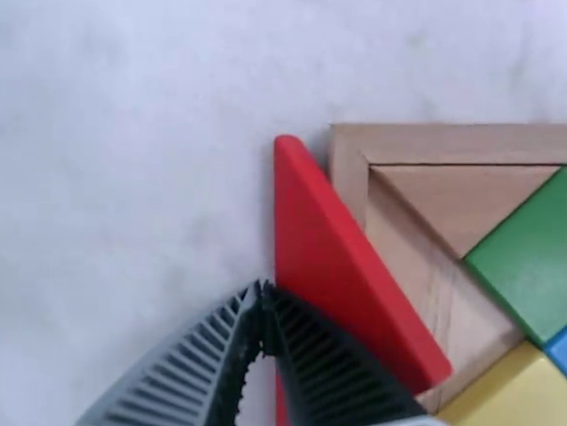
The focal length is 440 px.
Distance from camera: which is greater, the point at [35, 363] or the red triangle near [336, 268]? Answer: The point at [35, 363].
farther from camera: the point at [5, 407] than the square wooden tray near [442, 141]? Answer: Yes.
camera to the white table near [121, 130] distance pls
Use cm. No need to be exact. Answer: 10 centimeters.
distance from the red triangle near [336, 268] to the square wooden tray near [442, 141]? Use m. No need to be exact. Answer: 0.04 meters.
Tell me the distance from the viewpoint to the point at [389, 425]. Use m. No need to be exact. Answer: 0.08 meters.
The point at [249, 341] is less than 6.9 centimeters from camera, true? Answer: No.
